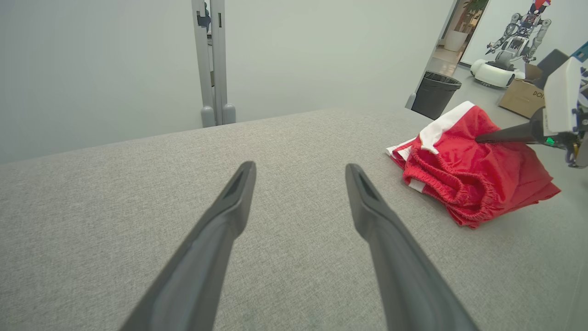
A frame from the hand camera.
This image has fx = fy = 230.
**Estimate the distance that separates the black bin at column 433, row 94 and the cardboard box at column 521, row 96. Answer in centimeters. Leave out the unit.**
188.7

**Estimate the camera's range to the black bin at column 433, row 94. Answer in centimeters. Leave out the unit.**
116.1

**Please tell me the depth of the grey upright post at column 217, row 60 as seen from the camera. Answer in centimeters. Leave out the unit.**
65.6

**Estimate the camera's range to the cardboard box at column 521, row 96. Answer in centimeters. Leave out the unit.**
215.5

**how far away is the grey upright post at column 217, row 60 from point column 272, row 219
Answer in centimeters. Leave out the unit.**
58.6

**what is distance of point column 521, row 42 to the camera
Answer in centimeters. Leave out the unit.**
280.2

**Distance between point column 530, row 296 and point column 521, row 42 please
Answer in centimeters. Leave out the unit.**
416.8

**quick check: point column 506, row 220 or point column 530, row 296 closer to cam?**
point column 530, row 296

